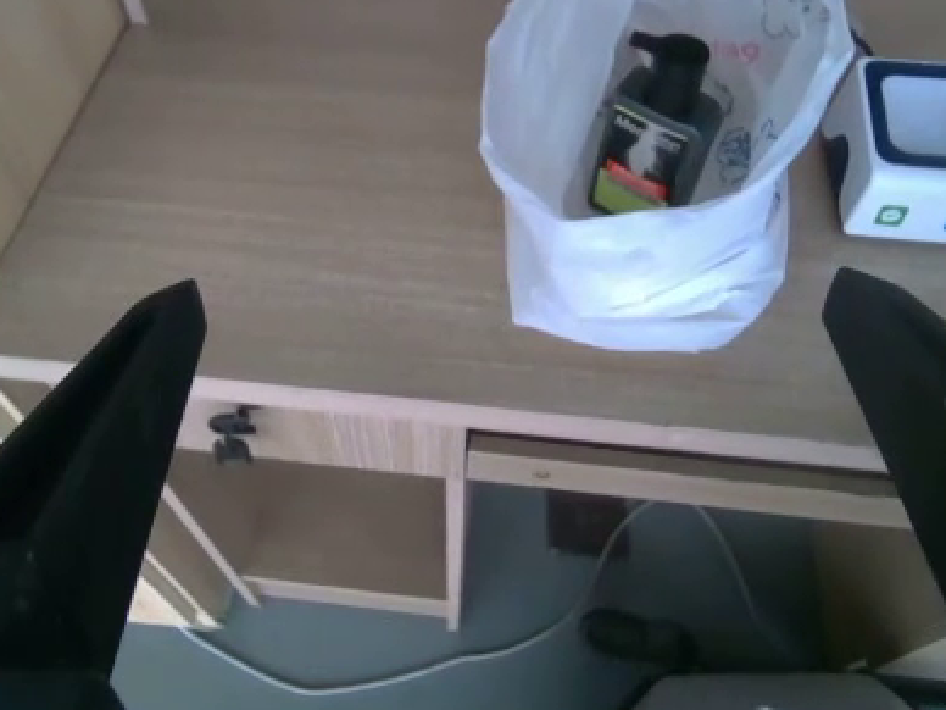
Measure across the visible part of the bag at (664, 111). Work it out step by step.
True span: about 19.1 cm
Endpoints: (487, 56), (796, 153)
Apparent span = sqrt((796 - 487)^2 + (153 - 56)^2) = 324 px
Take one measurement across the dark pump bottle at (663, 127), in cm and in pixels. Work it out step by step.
True span: about 6.4 cm
Endpoints: (607, 114), (714, 139)
Apparent span = sqrt((714 - 607)^2 + (139 - 114)^2) = 110 px
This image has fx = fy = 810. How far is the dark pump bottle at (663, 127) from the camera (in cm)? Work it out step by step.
Distance from the camera = focal length * true span / apparent span = 810 * 6.4 / 110 = 47.1 cm
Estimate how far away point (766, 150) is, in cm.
48.2
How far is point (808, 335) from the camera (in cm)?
50.2
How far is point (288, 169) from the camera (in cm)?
58.0
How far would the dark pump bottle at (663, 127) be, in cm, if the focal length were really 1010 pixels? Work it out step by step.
Distance from the camera = focal length * true span / apparent span = 1010 * 6.4 / 110 = 58.8 cm
